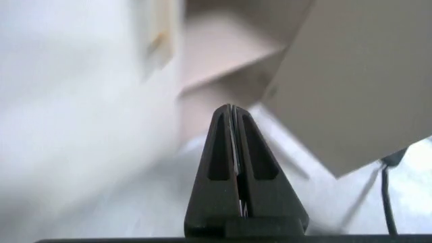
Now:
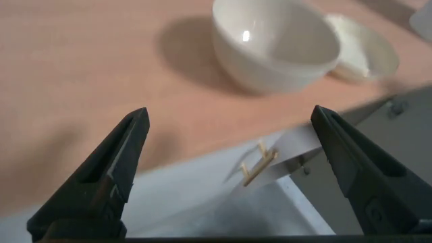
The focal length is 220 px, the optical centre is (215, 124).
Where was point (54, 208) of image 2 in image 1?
on the gripper
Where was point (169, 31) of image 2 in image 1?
out of view
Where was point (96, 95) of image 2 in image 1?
out of view
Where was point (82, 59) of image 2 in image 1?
out of view
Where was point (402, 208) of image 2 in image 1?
on the gripper
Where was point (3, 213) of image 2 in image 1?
out of view
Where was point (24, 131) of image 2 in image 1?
out of view
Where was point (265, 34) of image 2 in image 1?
out of view
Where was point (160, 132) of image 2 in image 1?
out of view
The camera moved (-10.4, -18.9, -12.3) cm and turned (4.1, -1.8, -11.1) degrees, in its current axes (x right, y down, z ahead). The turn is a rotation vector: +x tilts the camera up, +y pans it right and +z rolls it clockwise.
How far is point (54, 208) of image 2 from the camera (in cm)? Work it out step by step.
Same point in image 1: it moves with the camera, so can't triangulate
Depth ≈ 6.9 cm
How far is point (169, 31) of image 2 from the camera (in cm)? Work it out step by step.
Same point in image 1: out of view, so can't triangulate
Depth ≈ 34.3 cm
